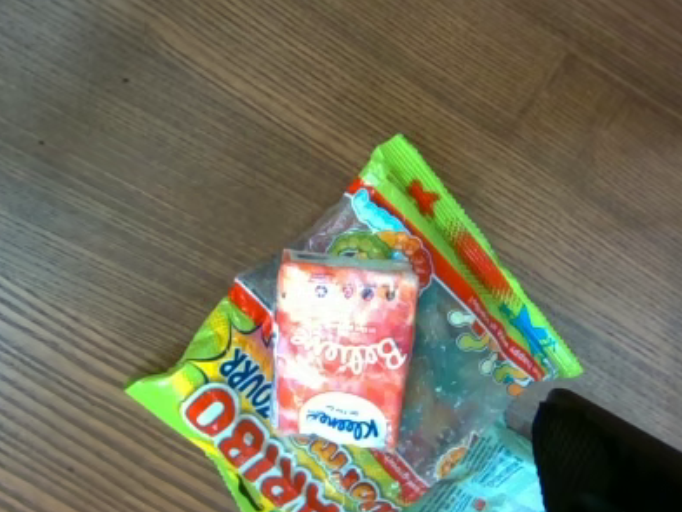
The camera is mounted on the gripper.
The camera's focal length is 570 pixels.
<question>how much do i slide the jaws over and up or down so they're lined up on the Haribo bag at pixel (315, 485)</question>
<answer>0.026m right / 0.142m down</answer>
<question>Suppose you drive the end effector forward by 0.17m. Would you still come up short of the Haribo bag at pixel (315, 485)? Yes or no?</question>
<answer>no</answer>
